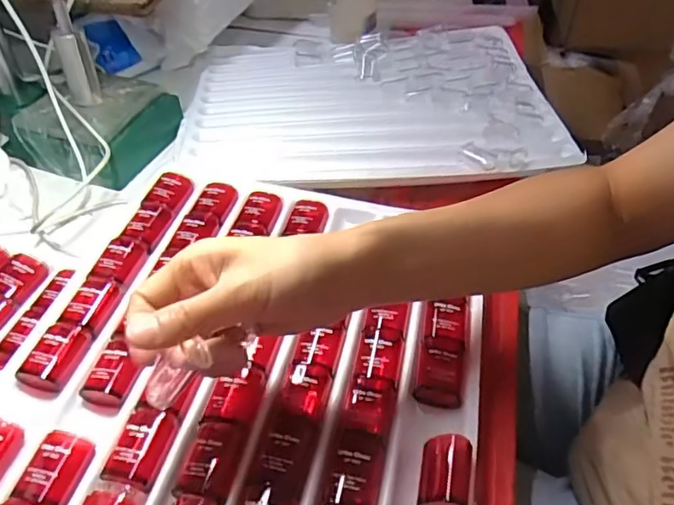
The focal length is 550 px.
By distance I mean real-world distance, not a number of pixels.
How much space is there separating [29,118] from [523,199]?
19.21 inches

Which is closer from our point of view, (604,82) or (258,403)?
(258,403)

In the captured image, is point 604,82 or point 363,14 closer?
point 363,14

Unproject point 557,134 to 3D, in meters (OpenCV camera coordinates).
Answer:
(0.227, -0.122, 0.563)

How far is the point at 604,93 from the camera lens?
1430mm

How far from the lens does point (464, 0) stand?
80.9cm

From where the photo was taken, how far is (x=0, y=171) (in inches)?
20.84

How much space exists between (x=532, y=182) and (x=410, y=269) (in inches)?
4.36

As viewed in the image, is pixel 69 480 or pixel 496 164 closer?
pixel 69 480

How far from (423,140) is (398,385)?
285 mm

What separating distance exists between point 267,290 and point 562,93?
1355 mm

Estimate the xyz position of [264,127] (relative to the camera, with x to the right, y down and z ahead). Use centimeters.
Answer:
(-7.6, -13.0, 56.7)

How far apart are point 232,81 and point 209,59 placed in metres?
0.082

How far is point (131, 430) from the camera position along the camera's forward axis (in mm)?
321

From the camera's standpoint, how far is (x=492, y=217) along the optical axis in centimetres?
32.8

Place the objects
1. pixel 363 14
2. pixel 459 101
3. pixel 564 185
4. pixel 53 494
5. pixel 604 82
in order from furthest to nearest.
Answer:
pixel 604 82, pixel 363 14, pixel 459 101, pixel 564 185, pixel 53 494

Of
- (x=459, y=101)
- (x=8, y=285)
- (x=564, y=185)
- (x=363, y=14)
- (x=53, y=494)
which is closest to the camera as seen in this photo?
(x=53, y=494)

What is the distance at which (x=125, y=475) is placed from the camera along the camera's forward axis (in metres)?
0.306

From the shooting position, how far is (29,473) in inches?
11.94

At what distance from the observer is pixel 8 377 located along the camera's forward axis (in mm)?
366

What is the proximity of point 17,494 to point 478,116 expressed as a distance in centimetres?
51.1

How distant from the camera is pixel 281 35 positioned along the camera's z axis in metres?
0.807

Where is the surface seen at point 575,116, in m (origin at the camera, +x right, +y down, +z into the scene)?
(0.630, -0.360, 1.446)
